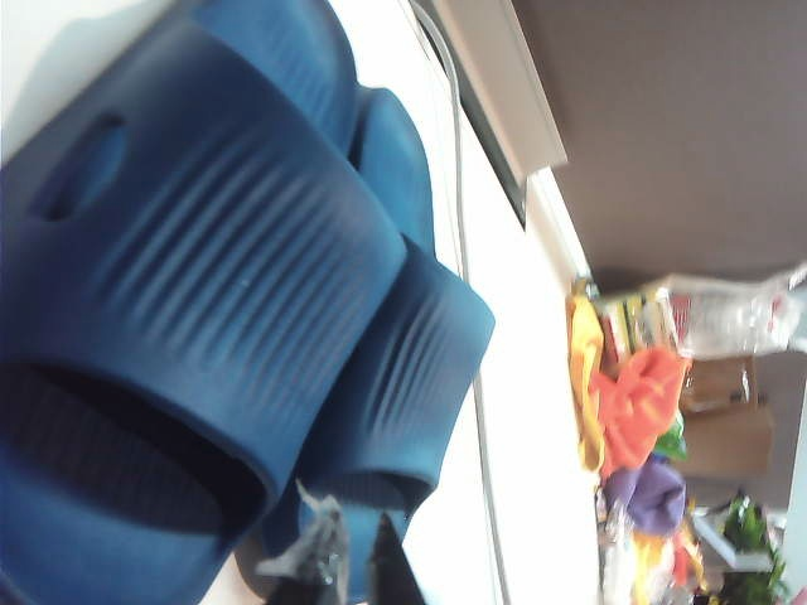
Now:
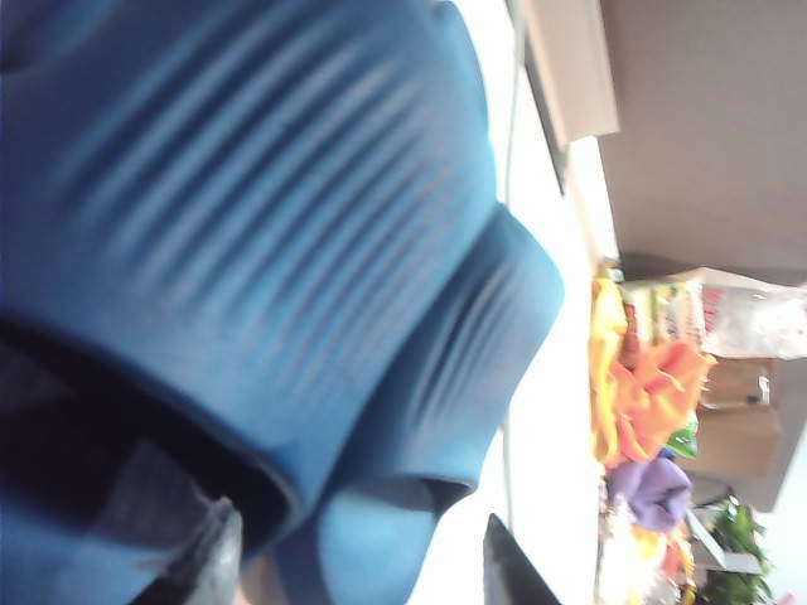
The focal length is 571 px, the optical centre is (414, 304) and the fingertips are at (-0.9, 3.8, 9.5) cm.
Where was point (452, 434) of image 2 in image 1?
[402, 435]
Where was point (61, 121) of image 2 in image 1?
[93, 245]
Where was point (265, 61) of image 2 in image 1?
[219, 189]
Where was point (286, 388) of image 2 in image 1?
[252, 401]
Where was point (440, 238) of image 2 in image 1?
[359, 285]
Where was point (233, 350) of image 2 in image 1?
[212, 376]
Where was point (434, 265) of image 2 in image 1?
[358, 304]
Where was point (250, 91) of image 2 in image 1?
[210, 209]
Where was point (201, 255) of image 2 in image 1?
[186, 316]
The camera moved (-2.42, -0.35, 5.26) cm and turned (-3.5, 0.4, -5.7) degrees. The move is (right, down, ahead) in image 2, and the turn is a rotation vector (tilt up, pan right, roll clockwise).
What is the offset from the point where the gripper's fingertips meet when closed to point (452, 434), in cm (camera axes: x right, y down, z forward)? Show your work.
Match in image 1: (402, 435)
Lens distortion: small
Corrected for the turn = (402, 435) rotated by (3.5, -0.4, 5.7) degrees = (387, 397)
Shift in x = 387 - 452 = -65 px
Pixels from centre = 387 - 414 = -27 px
Depth = (focal length * move right - pixels from centre * move ahead) / shift = (571 * (-2.42) - (-27) * 5.26) / (-65) = (-1381.82 - (-142.02)) / (-65) = -1239.8 / (-65) = 19.1 cm
Right of the camera = (x - centre x) * depth / focal length = (452 - 414) * 19.1 / 571 = 1.3 cm
Down from the camera = (y - centre y) * depth / focal length = (434 - 304) * 19.1 / 571 = 4.3 cm
Offset = (right, down, depth) - fingertips = (1.3, 4.3, 19.1) - (-0.9, 3.8, 9.5) = (2.2, 0.5, 9.6) cm
Is that point where the fingertips would close? no
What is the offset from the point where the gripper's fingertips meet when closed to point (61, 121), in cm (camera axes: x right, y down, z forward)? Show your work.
Match in image 1: (93, 245)
Lens distortion: small
Corrected for the turn = (93, 245) rotated by (3.5, -0.4, 5.7) degrees = (94, 177)
Shift in y = 177 - 121 = 56 px
Pixels from centre = 177 - 304 = -127 px
Depth = (focal length * move down - pixels from centre * move ahead) / shift = (571 * (-0.35) - (-127) * 5.26) / 56 = (-199.85 - (-668.02)) / 56 = 468.17 / 56 = 8.4 cm
Right of the camera = (x - centre x) * depth / focal length = (61 - 414) * 8.4 / 571 = -5.2 cm
Down from the camera = (y - centre y) * depth / focal length = (121 - 304) * 8.4 / 571 = -2.7 cm
Offset = (right, down, depth) - fingertips = (-5.2, -2.7, 8.4) - (-0.9, 3.8, 9.5) = (-4.3, -6.5, -1.1) cm
Is that point where the fingertips would close? no
